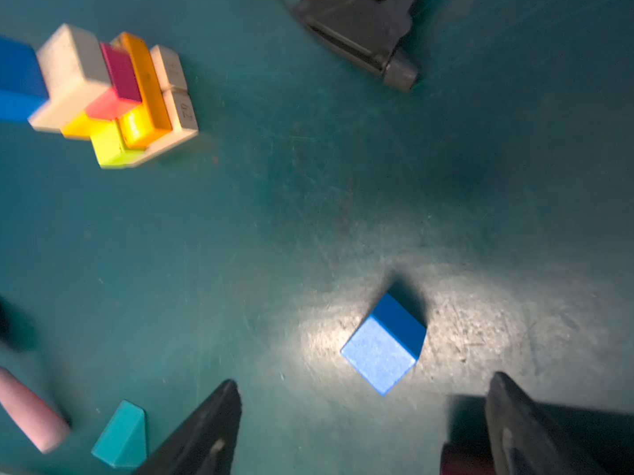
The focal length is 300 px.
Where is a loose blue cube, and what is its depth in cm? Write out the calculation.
Location: (385, 342)
Opposite edges: (357, 371), (413, 316)
Apparent size = sqrt((413 - 357)**2 + (371 - 316)**2) = 78 px
Actual size ~ 4.0 cm
Depth = focal length * actual size / apparent size = 300 * 4.0 / 78 = 15.4 cm
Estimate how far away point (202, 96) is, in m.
0.201
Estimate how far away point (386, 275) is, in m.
0.171
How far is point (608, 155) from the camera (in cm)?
12.8
